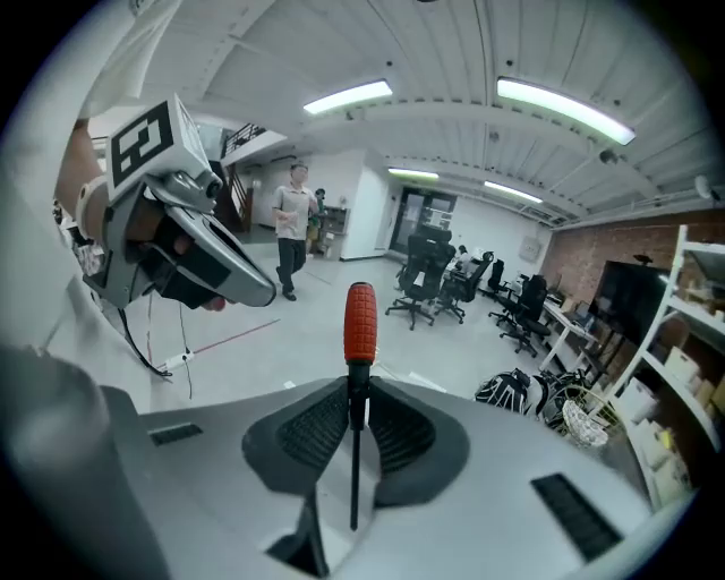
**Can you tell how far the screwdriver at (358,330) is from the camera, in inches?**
~4.6 in

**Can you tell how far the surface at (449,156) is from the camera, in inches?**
~99.8 in

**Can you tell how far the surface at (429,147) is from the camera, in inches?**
~96.0 in

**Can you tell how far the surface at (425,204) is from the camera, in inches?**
~169.3 in

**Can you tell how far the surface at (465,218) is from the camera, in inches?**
~153.7 in

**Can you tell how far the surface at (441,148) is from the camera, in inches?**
~92.7 in

